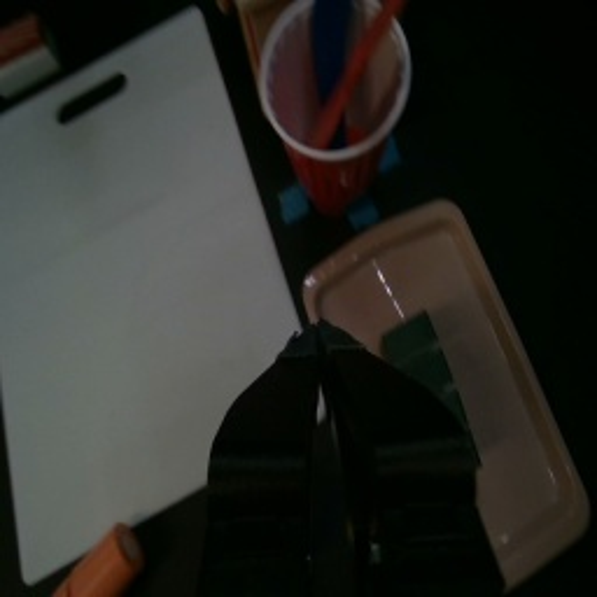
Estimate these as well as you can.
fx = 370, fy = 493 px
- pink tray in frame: YES
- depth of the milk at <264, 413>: can't see any milk
